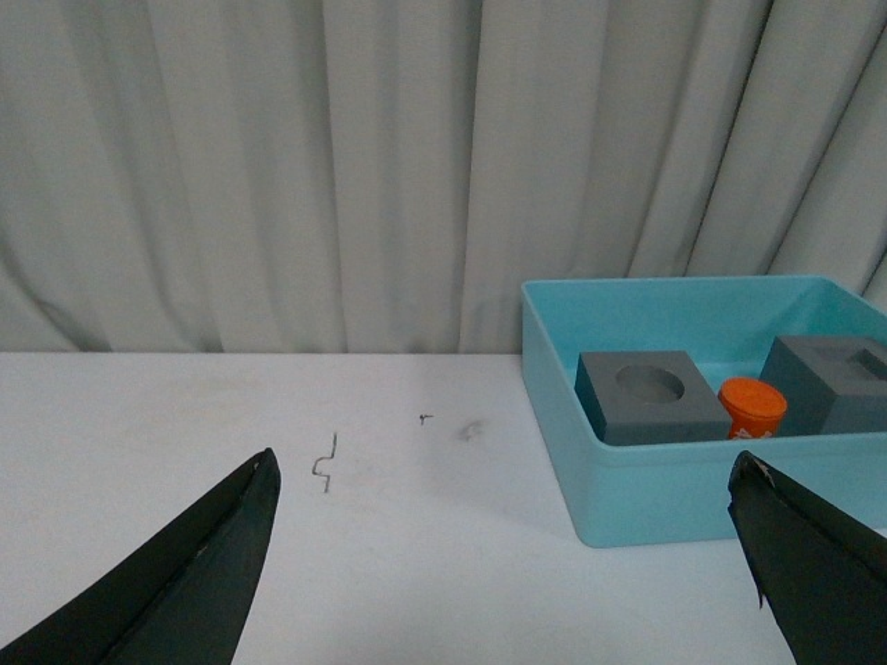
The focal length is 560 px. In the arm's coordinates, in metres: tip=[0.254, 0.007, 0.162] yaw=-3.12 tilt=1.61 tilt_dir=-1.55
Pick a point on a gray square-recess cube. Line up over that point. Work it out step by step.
Gray square-recess cube: at (639, 395)
Spot straight below the gripper: below the picture
Offset right in the picture ≈ 0.152 m
Offset up in the picture ≈ 0.279 m
Picture right, in the arm's axes = (cos(yaw), sin(yaw)) = (cos(-3.12), sin(-3.12)) = (-1.000, -0.022)
Picture up, in the arm's axes = (-sin(yaw), cos(yaw)) = (0.022, -1.000)
Move = offset right × picture right + offset up × picture up = 0.152 × (-1.000, -0.022) + 0.279 × (0.022, -1.000) = (-0.146, -0.282) m
New position = tip + move = (0.254, 0.007) + (-0.146, -0.282) = (0.108, -0.275) m
Length of the move = √((-0.146)² + (-0.282)²) = 0.318 m
Lined up to begin with (within 0.02 m)? 0.318 ≥ 0.02, so no
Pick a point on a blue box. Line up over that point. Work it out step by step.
Blue box: at (657, 492)
Spot straight below the gripper: below the picture
Offset right in the picture ≈ 0.138 m
Offset up in the picture ≈ 0.190 m
Picture right, in the arm's axes = (cos(yaw), sin(yaw)) = (cos(-3.12), sin(-3.12)) = (-1.000, -0.022)
Picture up, in the arm's axes = (-sin(yaw), cos(yaw)) = (0.022, -1.000)
Move = offset right × picture right + offset up × picture up = 0.138 × (-1.000, -0.022) + 0.190 × (0.022, -1.000) = (-0.134, -0.193) m
New position = tip + move = (0.254, 0.007) + (-0.134, -0.193) = (0.120, -0.186) m
Length of the move = √((-0.134)² + (-0.193)²) = 0.235 m
Lined up to begin with (within 0.02 m)? 0.235 ≥ 0.02, so no
